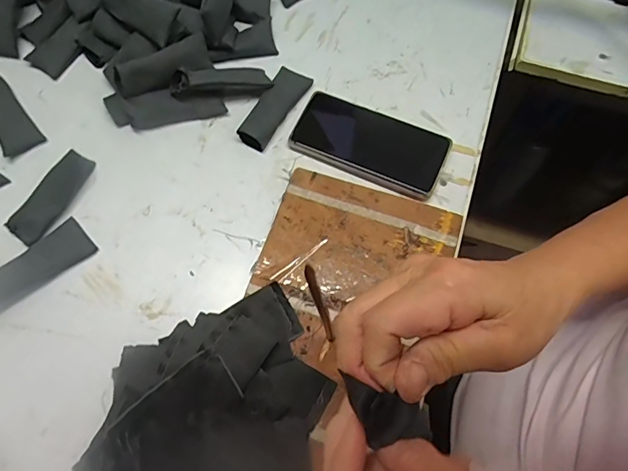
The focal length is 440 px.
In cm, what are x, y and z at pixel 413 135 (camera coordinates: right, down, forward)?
(10.6, -10.6, 46.3)

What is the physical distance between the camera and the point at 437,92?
19.42 inches

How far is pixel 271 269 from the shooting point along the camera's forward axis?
1.376ft

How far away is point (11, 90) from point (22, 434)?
1.197ft

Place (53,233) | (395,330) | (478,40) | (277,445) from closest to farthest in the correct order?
1. (395,330)
2. (277,445)
3. (53,233)
4. (478,40)

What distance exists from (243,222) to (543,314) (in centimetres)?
30.8

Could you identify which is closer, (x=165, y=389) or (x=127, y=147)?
(x=165, y=389)

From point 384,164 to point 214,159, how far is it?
18.2 cm

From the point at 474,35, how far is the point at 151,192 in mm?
408

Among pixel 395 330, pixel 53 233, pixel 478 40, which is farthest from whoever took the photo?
pixel 478 40

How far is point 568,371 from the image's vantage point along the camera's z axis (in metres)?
0.300

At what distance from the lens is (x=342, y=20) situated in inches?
20.91

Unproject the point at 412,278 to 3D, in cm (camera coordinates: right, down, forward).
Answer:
(4.5, 2.0, 20.0)

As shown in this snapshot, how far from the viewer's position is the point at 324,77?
509 millimetres

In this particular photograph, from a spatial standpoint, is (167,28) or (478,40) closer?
(167,28)

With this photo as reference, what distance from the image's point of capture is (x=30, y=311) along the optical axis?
42.4cm

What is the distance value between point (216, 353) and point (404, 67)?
0.374m

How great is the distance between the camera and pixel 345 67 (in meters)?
0.510

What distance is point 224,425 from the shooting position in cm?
34.7

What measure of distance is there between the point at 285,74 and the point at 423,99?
159mm

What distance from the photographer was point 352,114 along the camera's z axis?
18.43 inches

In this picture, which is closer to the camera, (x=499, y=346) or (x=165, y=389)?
(x=499, y=346)

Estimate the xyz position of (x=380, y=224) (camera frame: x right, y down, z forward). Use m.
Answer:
(0.066, -0.010, 0.431)
